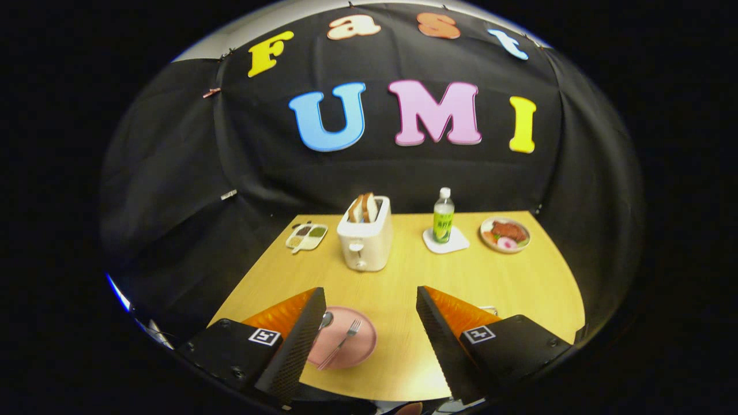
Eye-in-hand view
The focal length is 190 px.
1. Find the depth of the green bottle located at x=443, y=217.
That's 53.6 centimeters.
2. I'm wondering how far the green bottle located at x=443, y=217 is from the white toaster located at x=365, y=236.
Roughly 24.3 centimeters in a straight line.
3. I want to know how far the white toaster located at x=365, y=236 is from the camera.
Close to 48.0 centimeters.
